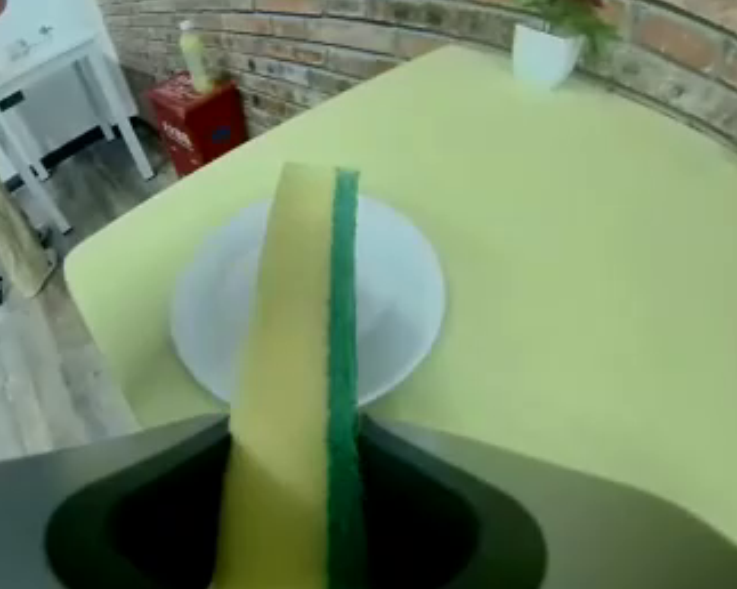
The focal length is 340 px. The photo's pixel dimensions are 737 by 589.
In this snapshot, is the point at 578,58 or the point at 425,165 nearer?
the point at 425,165

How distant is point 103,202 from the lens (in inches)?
52.16

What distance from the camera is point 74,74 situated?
1.286 meters

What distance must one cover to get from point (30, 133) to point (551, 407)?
2.541 metres

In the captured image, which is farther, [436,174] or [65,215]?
[65,215]

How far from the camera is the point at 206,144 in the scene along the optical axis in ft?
3.081

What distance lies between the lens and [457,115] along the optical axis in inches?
12.66

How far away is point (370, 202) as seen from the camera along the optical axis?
22.6 cm

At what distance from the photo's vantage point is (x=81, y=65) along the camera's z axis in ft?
4.113

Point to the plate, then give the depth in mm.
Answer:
[400, 302], 186 mm

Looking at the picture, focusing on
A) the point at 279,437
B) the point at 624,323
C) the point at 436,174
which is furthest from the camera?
the point at 436,174

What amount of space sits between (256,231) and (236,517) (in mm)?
170

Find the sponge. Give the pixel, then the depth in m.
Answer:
[293, 343], 0.106 m

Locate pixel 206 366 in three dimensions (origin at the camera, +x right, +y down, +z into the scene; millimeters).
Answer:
(-78, 37, 157)

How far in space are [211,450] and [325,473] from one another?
0.032 metres

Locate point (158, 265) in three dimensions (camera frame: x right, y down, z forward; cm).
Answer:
(-13.9, -1.7, 20.2)

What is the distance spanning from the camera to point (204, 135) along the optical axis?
911mm

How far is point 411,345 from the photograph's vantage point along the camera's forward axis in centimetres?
16.9

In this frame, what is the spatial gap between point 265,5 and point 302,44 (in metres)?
0.143
